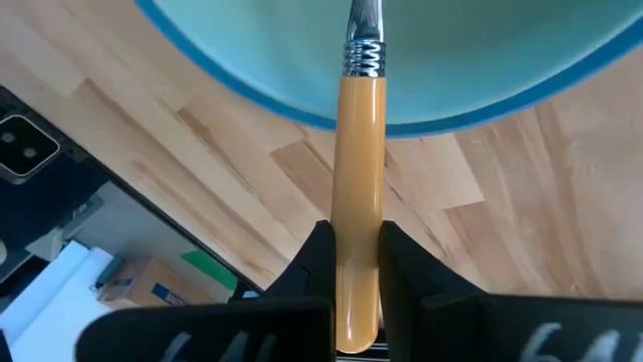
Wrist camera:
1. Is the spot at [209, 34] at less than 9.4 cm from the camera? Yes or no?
No
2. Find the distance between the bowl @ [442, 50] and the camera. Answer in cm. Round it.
Around 15 cm.
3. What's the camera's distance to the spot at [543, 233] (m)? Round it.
Around 0.24 m.
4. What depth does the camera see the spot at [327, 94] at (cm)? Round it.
The spot at [327, 94] sits about 18 cm away.
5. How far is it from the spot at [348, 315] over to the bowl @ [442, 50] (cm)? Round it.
~12 cm
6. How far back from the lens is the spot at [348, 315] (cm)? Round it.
10 cm from the camera.
